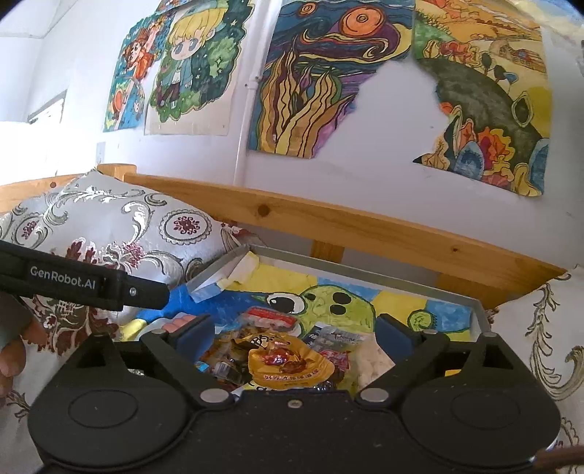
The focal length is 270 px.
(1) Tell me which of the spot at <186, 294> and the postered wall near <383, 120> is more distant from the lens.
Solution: My answer is the postered wall near <383, 120>.
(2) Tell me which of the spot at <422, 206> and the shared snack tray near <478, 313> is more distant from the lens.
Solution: My answer is the spot at <422, 206>.
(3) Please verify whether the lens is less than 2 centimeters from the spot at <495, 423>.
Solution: no
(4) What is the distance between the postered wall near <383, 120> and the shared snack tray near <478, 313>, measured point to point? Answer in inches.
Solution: roughly 12.6 inches
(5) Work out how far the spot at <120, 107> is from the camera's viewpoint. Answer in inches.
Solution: It's 23.0 inches away.
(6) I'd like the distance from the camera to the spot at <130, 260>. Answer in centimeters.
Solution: Approximately 29.8 centimeters.
